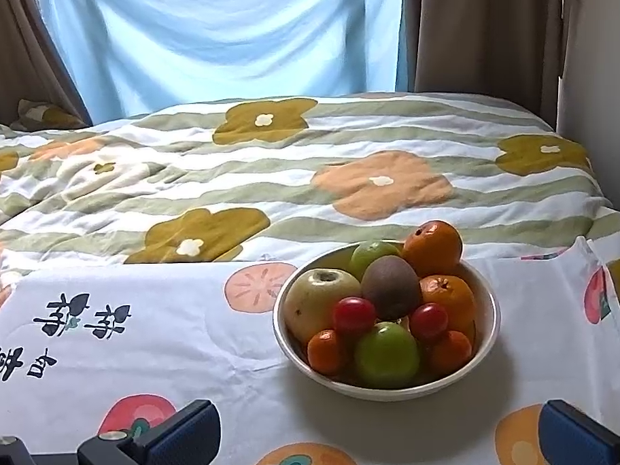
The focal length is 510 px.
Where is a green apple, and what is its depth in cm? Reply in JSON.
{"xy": [387, 354], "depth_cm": 38.5}
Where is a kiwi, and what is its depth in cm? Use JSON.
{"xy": [391, 279], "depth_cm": 42.2}
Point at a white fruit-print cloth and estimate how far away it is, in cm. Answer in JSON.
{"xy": [206, 357], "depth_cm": 44.8}
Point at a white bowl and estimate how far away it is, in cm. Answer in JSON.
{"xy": [488, 313], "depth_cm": 44.8}
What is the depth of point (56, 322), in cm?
48.1
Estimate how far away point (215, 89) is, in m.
1.643
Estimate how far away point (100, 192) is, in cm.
107.0
